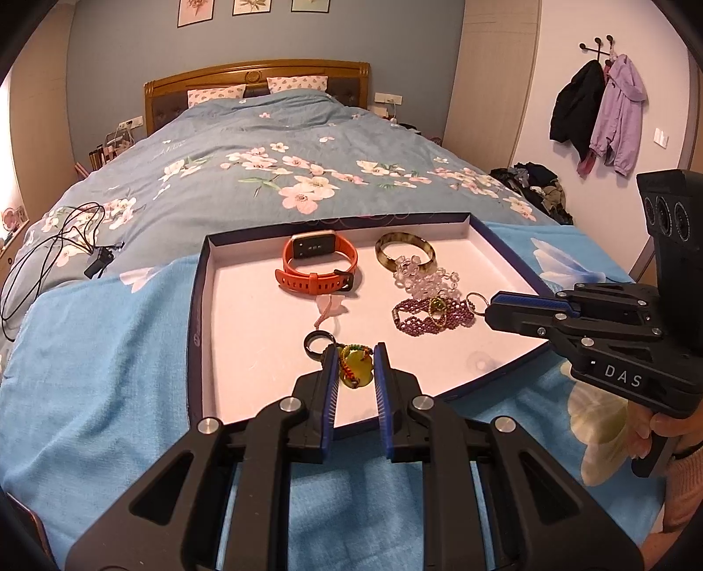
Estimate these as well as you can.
**Looking at this photo, is pixel x=342, y=252 or pixel x=473, y=96 farther from where the picture was taken?
A: pixel x=473, y=96 B: pixel x=342, y=252**
A

**Depth ordering question: pixel x=564, y=350 in front of pixel x=359, y=455 relative to the camera?
A: Yes B: No**
A

**Which one is closer to the lens, pixel x=315, y=109 or pixel x=389, y=66, in this image?
A: pixel x=315, y=109 B: pixel x=389, y=66**
A

**Distance of pixel x=215, y=160 from the lens?
A: 25.1 centimeters B: 55.6 centimeters C: 37.4 centimeters**
B

**Based on this photo, what's the distance between pixel x=359, y=455 and pixel x=473, y=96?
A: 401.7 centimeters B: 254.2 centimeters**
B

